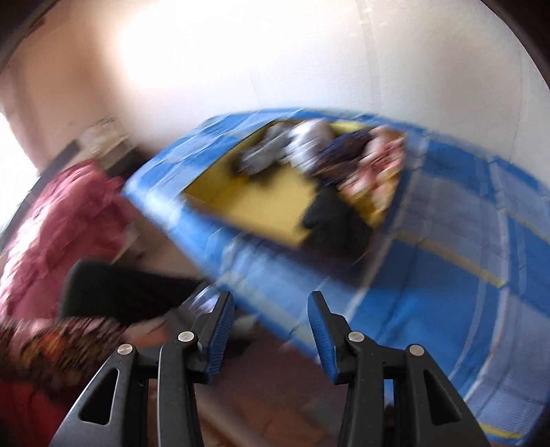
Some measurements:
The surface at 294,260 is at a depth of 26.8 centimetres.
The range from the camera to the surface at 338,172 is 28.2 centimetres.
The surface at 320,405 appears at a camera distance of 33.9 centimetres.
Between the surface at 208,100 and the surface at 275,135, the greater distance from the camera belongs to the surface at 208,100.
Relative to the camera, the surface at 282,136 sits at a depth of 39.7 centimetres.
